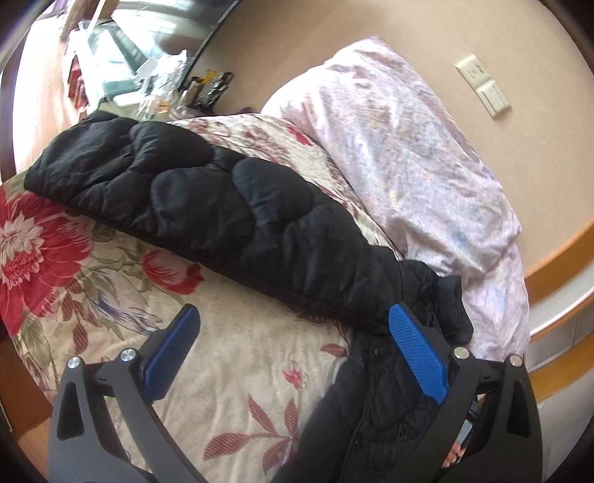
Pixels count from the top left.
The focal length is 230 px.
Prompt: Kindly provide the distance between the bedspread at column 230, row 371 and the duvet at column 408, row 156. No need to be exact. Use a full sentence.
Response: The distance from the bedspread at column 230, row 371 to the duvet at column 408, row 156 is 0.48 m.

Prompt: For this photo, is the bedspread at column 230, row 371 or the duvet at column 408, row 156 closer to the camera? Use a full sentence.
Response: Depth-wise, of the bedspread at column 230, row 371 and the duvet at column 408, row 156, the nearer is the bedspread.

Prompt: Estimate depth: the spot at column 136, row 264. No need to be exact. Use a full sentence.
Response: In camera coordinates, the spot at column 136, row 264 has a depth of 0.13 m.

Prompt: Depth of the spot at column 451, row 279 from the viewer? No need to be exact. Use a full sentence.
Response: The spot at column 451, row 279 is at a depth of 0.37 m.

